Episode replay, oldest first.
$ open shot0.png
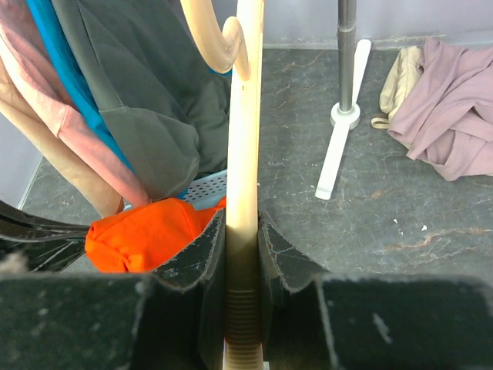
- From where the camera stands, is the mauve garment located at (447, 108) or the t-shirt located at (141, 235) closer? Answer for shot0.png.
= t-shirt
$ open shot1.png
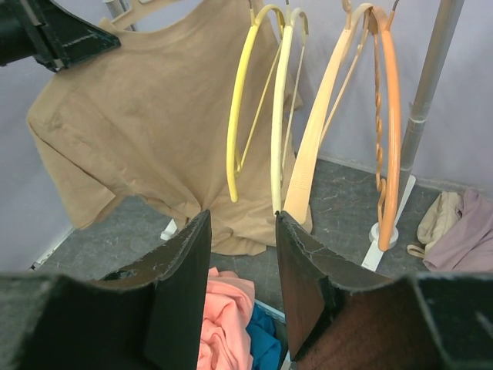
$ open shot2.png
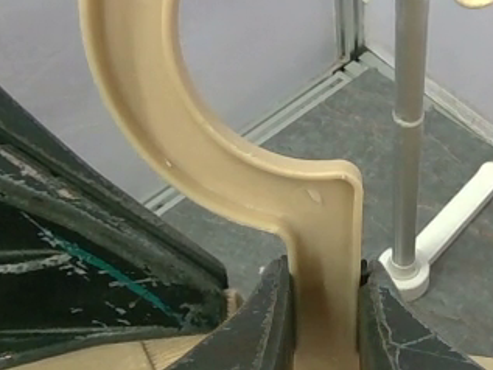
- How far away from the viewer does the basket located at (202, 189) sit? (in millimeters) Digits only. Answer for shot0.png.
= 599
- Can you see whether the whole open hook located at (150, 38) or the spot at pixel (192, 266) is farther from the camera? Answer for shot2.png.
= spot at pixel (192, 266)
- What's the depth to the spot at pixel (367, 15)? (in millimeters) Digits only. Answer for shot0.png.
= 604
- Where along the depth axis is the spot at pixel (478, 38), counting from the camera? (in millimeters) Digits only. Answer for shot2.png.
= 688
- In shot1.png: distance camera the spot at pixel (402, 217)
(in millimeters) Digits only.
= 701
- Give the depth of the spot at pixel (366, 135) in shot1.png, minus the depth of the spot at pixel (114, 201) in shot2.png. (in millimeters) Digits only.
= 591
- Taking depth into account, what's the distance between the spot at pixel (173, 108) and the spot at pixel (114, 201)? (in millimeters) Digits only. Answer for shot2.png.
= 29
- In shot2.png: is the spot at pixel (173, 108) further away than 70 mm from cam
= yes
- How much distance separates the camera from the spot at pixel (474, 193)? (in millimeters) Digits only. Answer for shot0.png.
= 521
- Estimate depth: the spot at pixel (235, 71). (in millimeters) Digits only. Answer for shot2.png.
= 815
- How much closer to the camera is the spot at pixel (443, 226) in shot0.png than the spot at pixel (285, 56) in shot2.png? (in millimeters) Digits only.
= 338
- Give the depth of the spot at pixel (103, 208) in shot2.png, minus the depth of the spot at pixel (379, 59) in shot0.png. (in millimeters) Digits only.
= -521
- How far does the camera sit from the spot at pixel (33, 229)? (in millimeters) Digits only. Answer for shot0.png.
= 298
